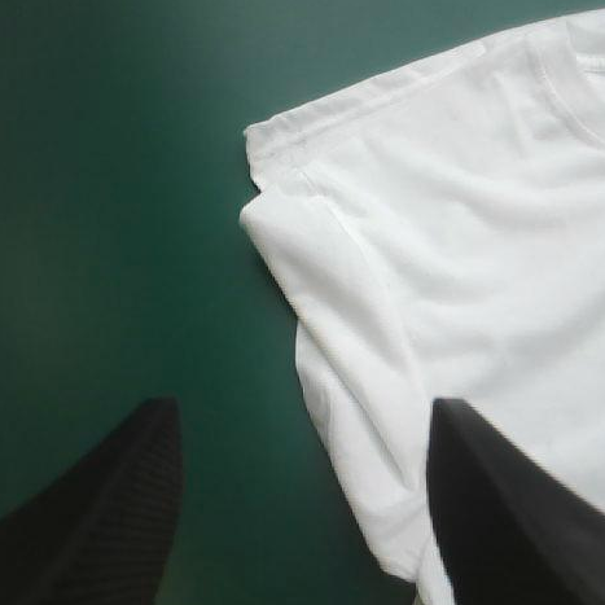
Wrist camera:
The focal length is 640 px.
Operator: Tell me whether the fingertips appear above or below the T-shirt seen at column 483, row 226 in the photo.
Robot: below
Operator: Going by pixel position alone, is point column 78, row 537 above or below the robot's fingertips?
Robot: below
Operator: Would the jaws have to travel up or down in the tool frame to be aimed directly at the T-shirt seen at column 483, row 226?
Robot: down
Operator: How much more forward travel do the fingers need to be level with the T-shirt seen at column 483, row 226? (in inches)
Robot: 9.8
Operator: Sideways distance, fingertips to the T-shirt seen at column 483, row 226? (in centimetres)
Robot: right by 10.5
